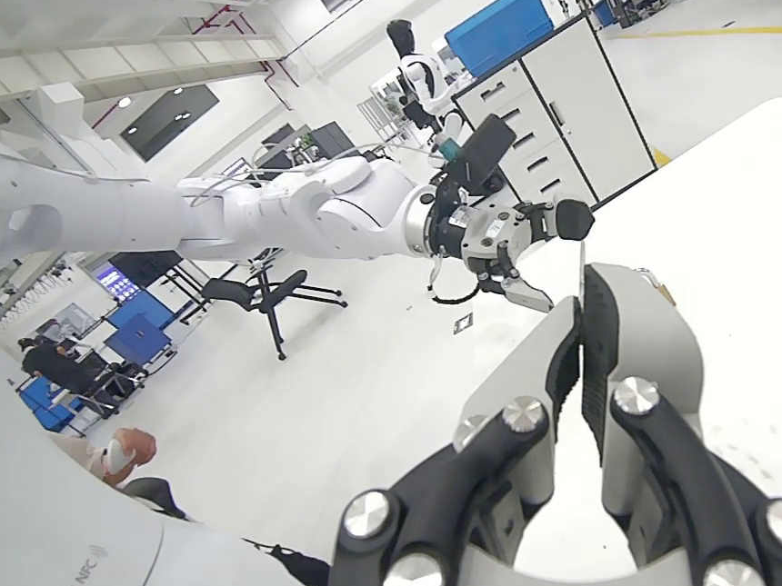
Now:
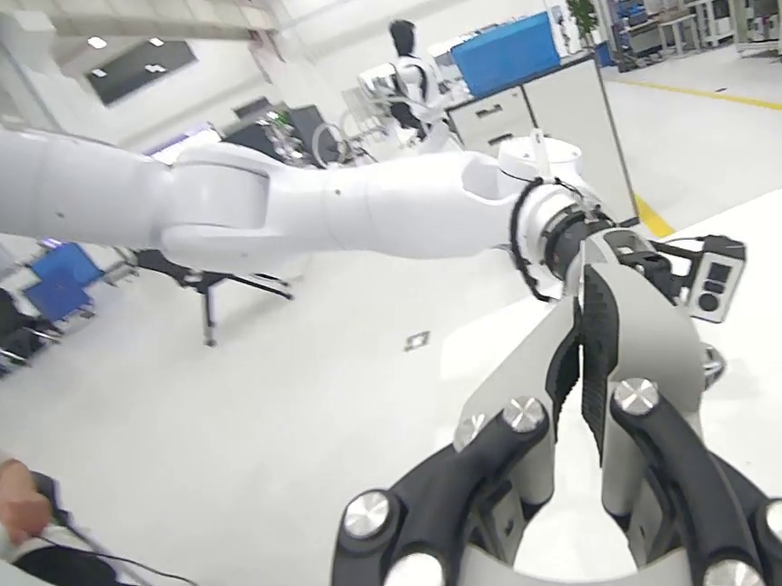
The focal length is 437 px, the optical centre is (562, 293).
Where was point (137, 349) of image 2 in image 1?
[217, 375]
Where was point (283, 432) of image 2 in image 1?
[356, 424]
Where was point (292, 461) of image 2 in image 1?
[368, 448]
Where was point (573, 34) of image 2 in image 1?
out of view
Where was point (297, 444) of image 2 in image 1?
[370, 433]
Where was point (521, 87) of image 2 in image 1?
[519, 61]
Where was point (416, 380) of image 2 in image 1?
[467, 359]
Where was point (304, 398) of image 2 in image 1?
[370, 392]
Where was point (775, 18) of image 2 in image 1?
out of view
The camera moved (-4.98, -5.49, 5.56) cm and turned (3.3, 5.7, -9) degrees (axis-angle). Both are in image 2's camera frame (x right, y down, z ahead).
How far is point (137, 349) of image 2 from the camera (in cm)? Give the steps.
In image 1: (217, 375)
Lens distortion: too large to triangulate
Depth by eye ≈ 383.6 cm
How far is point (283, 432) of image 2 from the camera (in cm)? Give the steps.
In image 1: (356, 424)
Lens distortion: too large to triangulate
Depth by eye ≈ 206.7 cm
